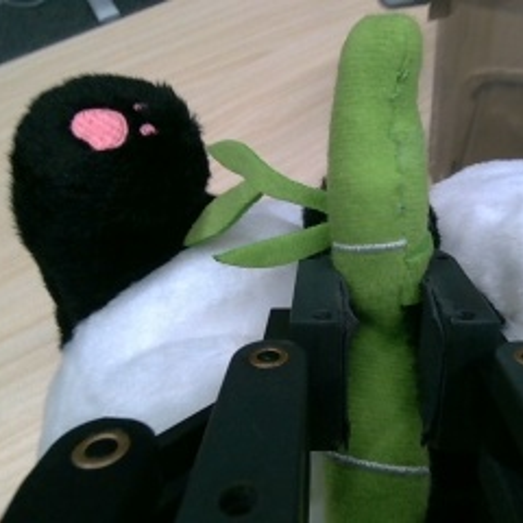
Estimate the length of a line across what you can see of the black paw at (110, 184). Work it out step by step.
True size ≈ 4.6 cm
Endpoints: (70, 81), (146, 274)
Apparent size = √((146 − 70)² + (274 − 81)²) = 207 px
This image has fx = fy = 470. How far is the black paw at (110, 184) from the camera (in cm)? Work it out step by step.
Distance from the camera = focal length × true size ÷ apparent size = 470 × 4.6 ÷ 207 = 10.4 cm
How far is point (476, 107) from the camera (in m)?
0.212
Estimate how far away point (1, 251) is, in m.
0.259
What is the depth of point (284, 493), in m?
0.048
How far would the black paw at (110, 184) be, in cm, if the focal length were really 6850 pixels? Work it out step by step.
Distance from the camera = focal length × true size ÷ apparent size = 6850 × 4.6 ÷ 207 = 152.2 cm
